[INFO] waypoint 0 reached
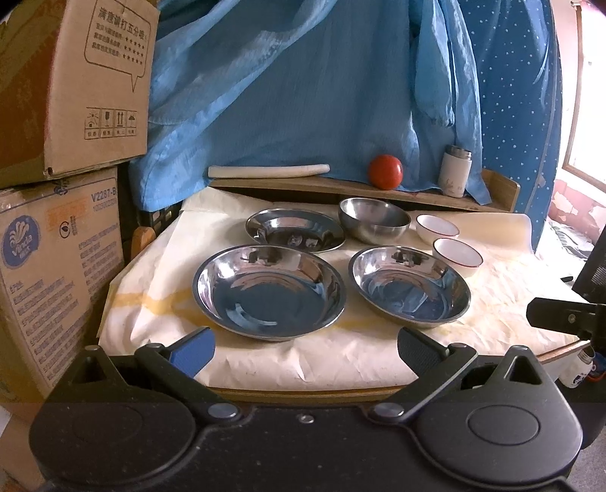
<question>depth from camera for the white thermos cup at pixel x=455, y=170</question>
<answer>Roughly 531 mm.</answer>
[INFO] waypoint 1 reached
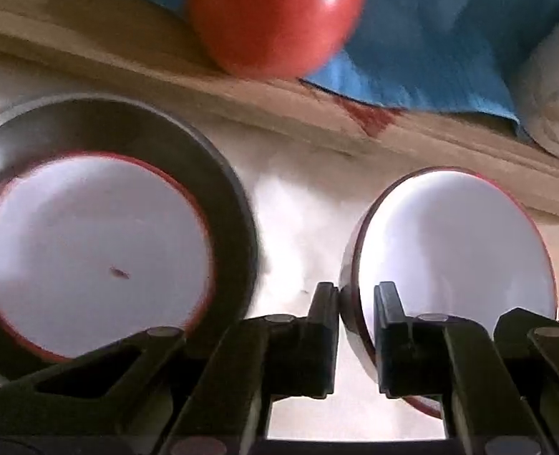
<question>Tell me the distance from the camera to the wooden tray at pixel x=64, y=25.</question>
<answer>Roughly 199 mm.</answer>
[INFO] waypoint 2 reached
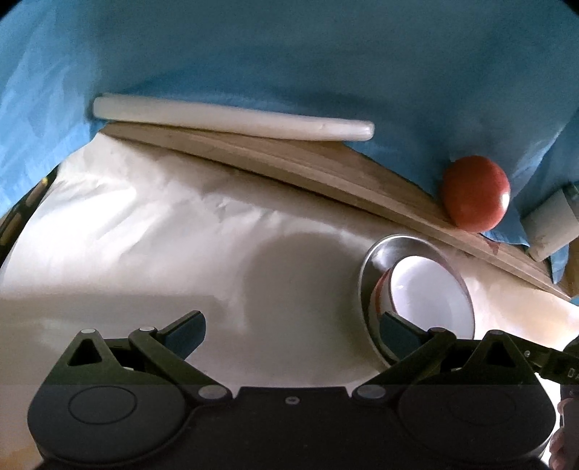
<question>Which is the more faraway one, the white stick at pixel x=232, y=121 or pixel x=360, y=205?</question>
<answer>Pixel x=360, y=205.</answer>
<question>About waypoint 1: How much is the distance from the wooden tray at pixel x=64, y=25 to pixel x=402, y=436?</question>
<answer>Roughly 232 mm.</answer>
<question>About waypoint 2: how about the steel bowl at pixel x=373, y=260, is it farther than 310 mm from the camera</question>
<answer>No.</answer>
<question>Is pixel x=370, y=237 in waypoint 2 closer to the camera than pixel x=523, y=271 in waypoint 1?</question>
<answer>No.</answer>
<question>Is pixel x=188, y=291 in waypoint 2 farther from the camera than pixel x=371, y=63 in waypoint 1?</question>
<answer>No.</answer>
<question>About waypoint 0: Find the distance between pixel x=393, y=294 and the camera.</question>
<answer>Roughly 346 mm.</answer>
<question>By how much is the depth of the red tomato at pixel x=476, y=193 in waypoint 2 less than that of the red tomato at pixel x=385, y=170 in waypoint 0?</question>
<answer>319 mm.</answer>
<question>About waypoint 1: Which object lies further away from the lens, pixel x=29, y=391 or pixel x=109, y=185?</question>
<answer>Pixel x=109, y=185.</answer>
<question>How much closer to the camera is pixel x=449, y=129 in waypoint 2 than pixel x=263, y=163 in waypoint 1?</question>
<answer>67 mm.</answer>
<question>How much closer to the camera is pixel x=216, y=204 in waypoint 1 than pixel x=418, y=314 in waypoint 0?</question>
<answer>108 mm.</answer>
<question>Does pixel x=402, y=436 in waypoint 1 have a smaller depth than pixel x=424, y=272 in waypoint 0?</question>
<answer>Yes.</answer>
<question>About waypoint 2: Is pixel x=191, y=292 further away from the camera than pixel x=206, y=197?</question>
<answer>No.</answer>
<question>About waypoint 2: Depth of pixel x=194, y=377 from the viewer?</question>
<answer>Roughly 67 mm.</answer>
